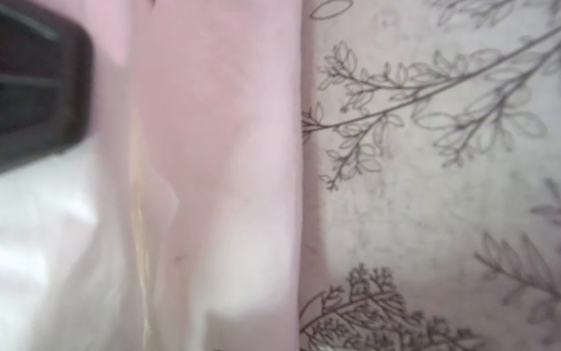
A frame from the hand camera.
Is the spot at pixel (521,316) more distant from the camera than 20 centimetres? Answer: No
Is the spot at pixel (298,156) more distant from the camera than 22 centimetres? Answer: No
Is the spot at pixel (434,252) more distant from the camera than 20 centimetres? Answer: No
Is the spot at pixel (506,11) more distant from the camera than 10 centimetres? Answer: No
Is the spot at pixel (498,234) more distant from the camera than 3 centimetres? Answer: Yes
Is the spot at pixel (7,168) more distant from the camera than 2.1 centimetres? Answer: Yes
